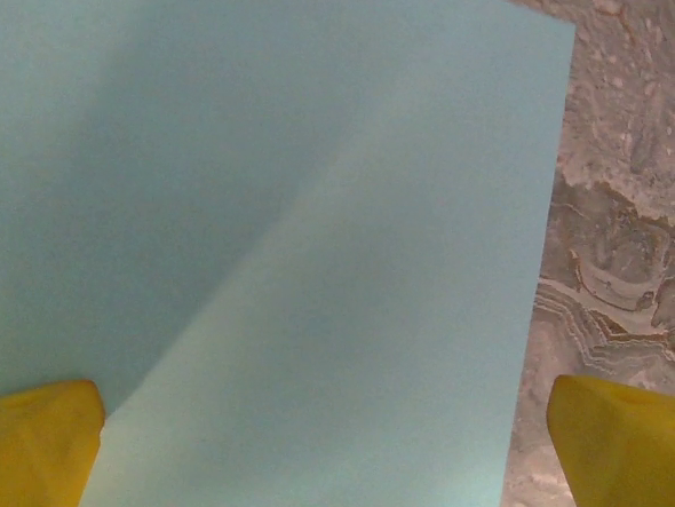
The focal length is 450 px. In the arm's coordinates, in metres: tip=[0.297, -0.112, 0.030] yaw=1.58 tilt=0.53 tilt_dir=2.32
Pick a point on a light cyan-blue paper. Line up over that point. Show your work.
Light cyan-blue paper: pixel (246, 188)
Spot straight below the gripper: (291, 371)
Error right in the picture ≈ -0.011 m
Error up in the picture ≈ 0.045 m
Picture right, in the arm's axes = (cos(yaw), sin(yaw)) = (cos(1.58), sin(1.58)) = (-0.009, 1.000)
Picture up, in the arm's axes = (-sin(yaw), cos(yaw)) = (-1.000, -0.009)
Move = error right × picture right + error up × picture up = -0.011 × (-0.009, 1.000) + 0.045 × (-1.000, -0.009) = (-0.045, -0.011) m
Goal = tip + move = (0.297, -0.112) + (-0.045, -0.011) = (0.252, -0.123) m
Distance to move = √((-0.045)² + (-0.011)²) = 0.046 m
Already lined up (within 0.02 m)? 0.046 ≥ 0.02, so no
